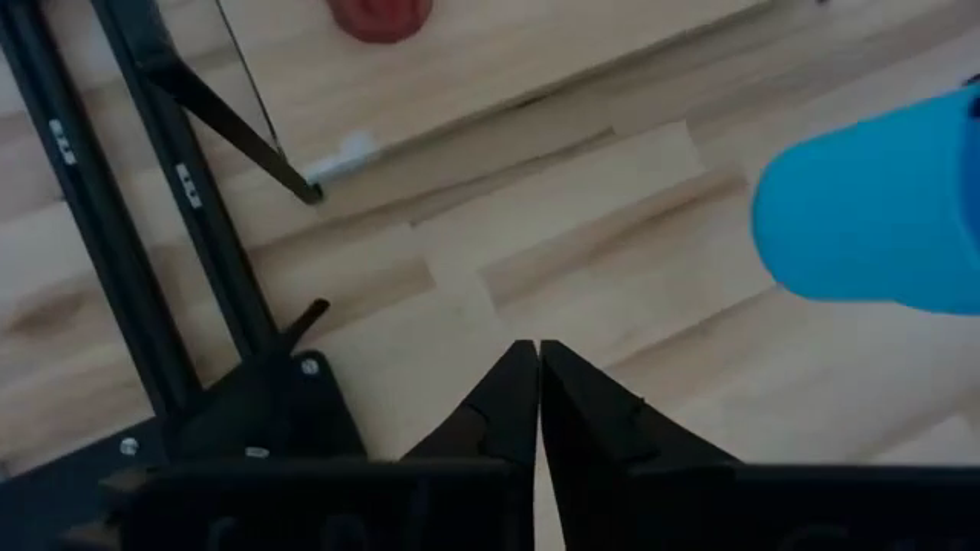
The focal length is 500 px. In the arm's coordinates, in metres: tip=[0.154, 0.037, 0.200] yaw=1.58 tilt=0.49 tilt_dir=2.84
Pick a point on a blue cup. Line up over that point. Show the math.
Blue cup: pixel (865, 207)
Spot straight below the gripper: (456, 347)
Offset right in the image ≈ 0.151 m
Offset up in the image ≈ 0.058 m
Image right, in the arm's axes = (cos(yaw), sin(yaw)) = (cos(1.58), sin(1.58)) = (-0.009, 1.000)
Image up, in the arm's axes = (-sin(yaw), cos(yaw)) = (-1.000, -0.009)
Move = offset right × image right + offset up × image up = 0.151 × (-0.009, 1.000) + 0.058 × (-1.000, -0.009) = (-0.059, 0.150) m
New position = tip + move = (0.154, 0.037) + (-0.059, 0.150) = (0.095, 0.187) m
Length of the move = √((-0.059)² + 0.150²) = 0.161 m
Lined up before moving (within 0.02 m)? 0.161 ≥ 0.02, so no
